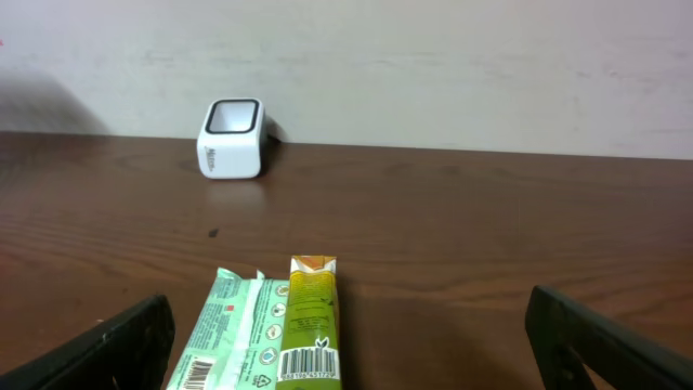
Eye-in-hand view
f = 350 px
Relative to the camera, the point at (148, 120) sits at a depth of 646 mm.
Checking the point at (24, 184) against the point at (343, 272), the farther from the camera turns out to be the point at (24, 184).
Between the point at (24, 184) and the point at (148, 120), the distance is 212 mm.
The camera's distance to the point at (244, 194) comes out to 479 mm.
The camera's distance to the point at (187, 180) comes out to 514 mm.
The point at (210, 16) has a depth from the camera of 540 mm.
The camera depth at the point at (582, 212) is 432 mm.
